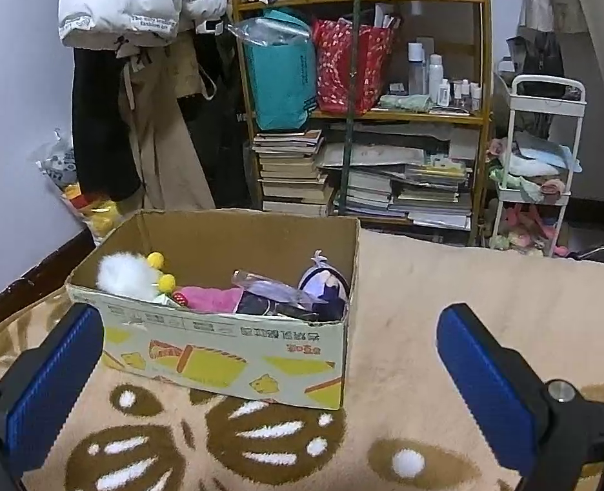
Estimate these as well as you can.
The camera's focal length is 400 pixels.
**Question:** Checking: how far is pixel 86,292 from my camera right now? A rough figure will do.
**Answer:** Roughly 30 cm.

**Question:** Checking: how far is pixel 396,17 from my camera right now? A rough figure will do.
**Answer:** Roughly 92 cm.

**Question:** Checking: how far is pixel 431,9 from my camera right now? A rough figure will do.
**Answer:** Roughly 103 cm.

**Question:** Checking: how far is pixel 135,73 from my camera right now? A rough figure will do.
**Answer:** Roughly 94 cm.

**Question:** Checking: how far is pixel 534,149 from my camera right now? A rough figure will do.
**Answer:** Roughly 89 cm.

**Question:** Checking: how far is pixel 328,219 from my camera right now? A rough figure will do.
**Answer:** Roughly 38 cm.

